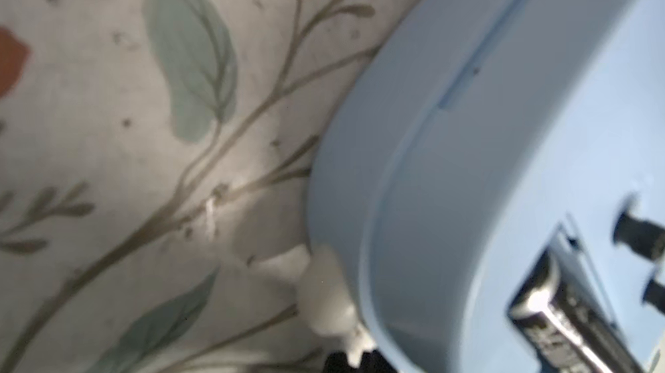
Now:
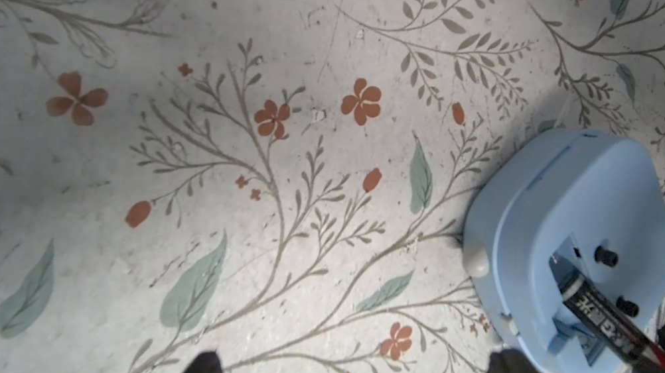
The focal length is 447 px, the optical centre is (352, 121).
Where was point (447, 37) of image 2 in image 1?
out of view
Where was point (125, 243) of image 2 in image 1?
out of view
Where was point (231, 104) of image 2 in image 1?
out of view
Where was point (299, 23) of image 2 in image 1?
out of view
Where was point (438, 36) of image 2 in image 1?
out of view
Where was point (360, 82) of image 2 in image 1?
out of view
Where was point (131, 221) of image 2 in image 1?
out of view
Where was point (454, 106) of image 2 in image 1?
out of view
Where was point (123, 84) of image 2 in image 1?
out of view
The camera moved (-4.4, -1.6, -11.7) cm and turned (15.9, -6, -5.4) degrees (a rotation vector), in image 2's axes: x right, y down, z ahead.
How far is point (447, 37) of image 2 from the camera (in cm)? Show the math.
In image 1: out of view, so can't triangulate
Depth ≈ 18.5 cm
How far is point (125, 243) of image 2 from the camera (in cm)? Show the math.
In image 1: out of view, so can't triangulate
Depth ≈ 13.2 cm
